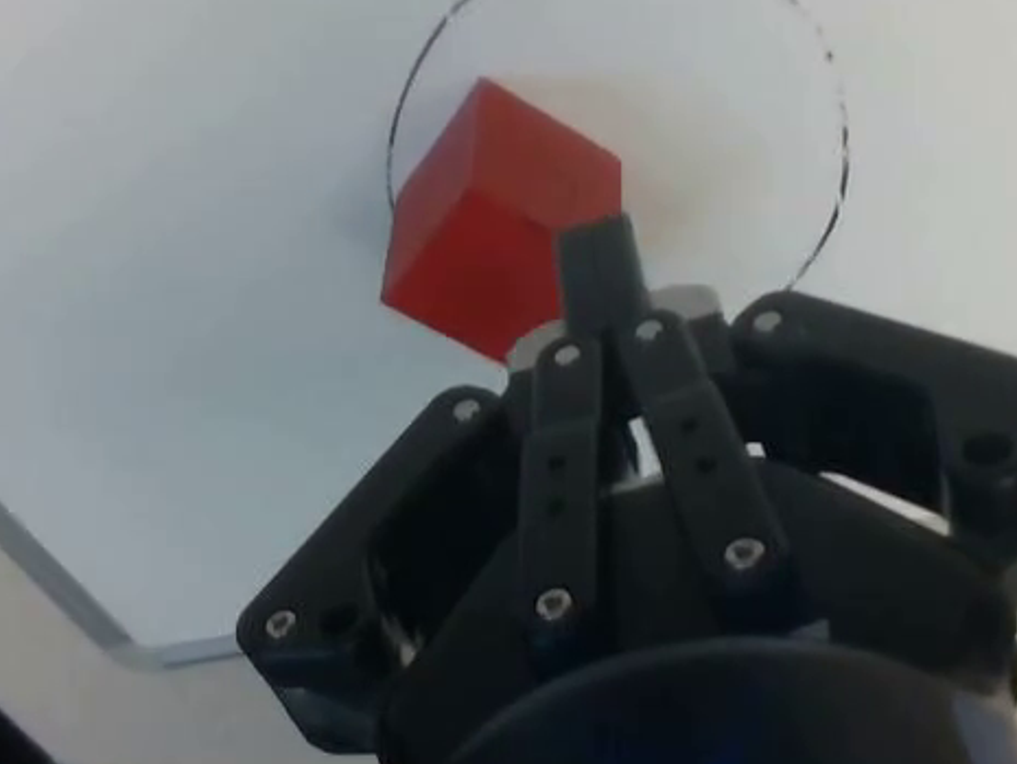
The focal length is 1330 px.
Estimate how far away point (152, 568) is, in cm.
56.2
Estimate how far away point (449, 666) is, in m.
0.142
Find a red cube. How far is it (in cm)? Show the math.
Pixel: (506, 178)
Opposite edges: (435, 329), (556, 121)
Apparent size = √((556 - 435)² + (329 - 121)²) = 241 px
True size ≈ 6.7 cm
Distance = focal length · true size / apparent size = 1330 · 6.7 / 241 = 37.0 cm
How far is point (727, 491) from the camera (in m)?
0.141
